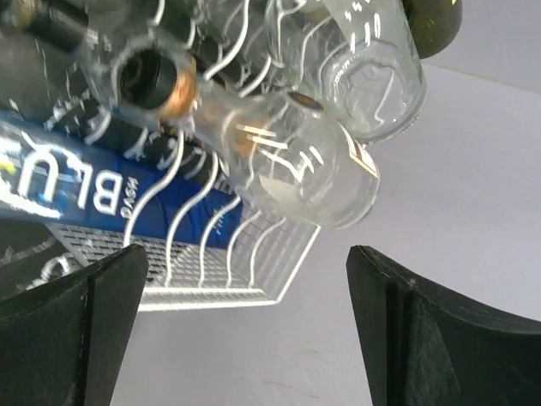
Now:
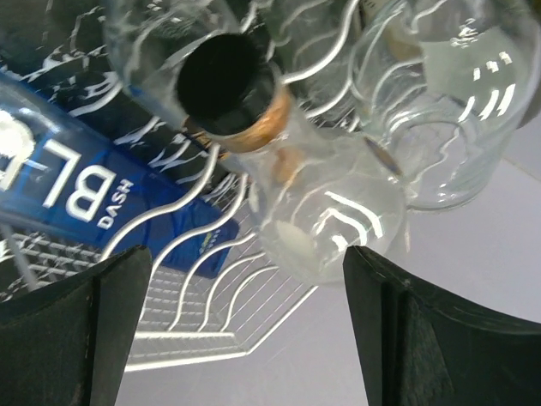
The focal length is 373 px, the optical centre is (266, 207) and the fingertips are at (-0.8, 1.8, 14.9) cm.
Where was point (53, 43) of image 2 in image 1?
[54, 96]
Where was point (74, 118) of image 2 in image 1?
[88, 146]
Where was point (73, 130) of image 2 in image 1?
[86, 152]
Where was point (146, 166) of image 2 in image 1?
[153, 169]
